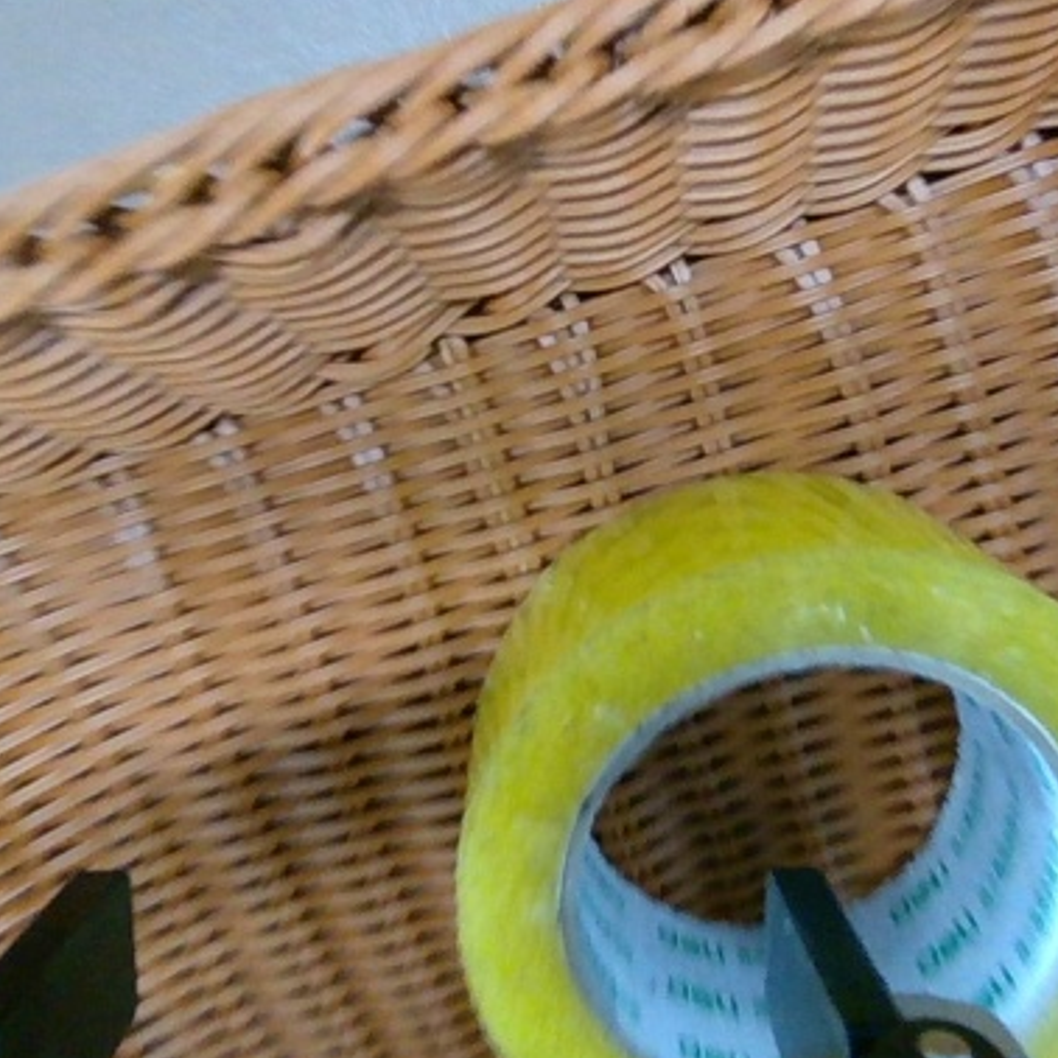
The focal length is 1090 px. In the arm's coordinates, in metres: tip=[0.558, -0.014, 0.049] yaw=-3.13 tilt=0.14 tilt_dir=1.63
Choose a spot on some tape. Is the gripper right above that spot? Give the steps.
Tape: pixel (1045, 905)
Where the gripper would land: (452, 895)
Gap right in the picture: about 0.095 m
Gap up in the picture: about -0.011 m
Picture right, in the arm's axes = (cos(yaw), sin(yaw)) = (cos(-3.13), sin(-3.13)) = (-1.000, -0.012)
Picture up, in the arm's axes = (-sin(yaw), cos(yaw)) = (0.012, -1.000)
Move = gap right * picture right + gap up * picture up = 0.095 * (-1.000, -0.012) + (-0.011) * (0.012, -1.000) = (-0.095, 0.010) m
Goal = tip + move = (0.558, -0.014) + (-0.095, 0.010) = (0.463, -0.004) m
Distance to move = sqrt((-0.095)^2 + 0.010^2) = 0.096 m
Lined up (within 0.02 m)? 0.096 >= 0.02, so no
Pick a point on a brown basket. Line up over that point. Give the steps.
Brown basket: pixel (99, 522)
Where the gripper would land: (452, 895)
Gap right in the picture: about -0.066 m
Gap up in the picture: about 0.048 m
Picture right, in the arm's axes = (cos(yaw), sin(yaw)) = (cos(-3.13), sin(-3.13)) = (-1.000, -0.012)
Picture up, in the arm's axes = (-sin(yaw), cos(yaw)) = (0.012, -1.000)
Move = gap right * picture right + gap up * picture up = -0.066 * (-1.000, -0.012) + 0.048 * (0.012, -1.000) = (0.067, -0.047) m
Goal = tip + move = (0.558, -0.014) + (0.067, -0.047) = (0.625, -0.061) m
Distance to move = sqrt(0.067^2 + (-0.047)^2) = 0.082 m
Lined up before moving (within 0.02 m)? 0.082 >= 0.02, so no
